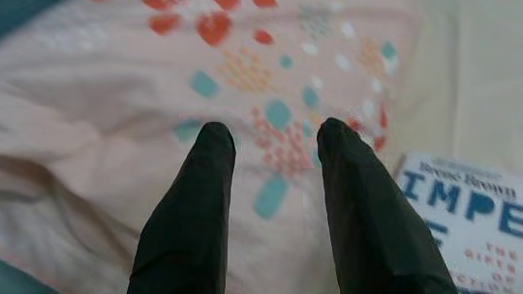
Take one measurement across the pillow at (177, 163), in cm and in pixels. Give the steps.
Actual span ≈ 59.1 cm
Endpoints: (21, 268), (414, 5)
Span in pixels = √((414 − 21)² + (268 − 5)²) = 473 px
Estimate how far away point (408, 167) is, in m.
0.47
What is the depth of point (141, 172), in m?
0.30
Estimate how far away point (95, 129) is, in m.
0.30
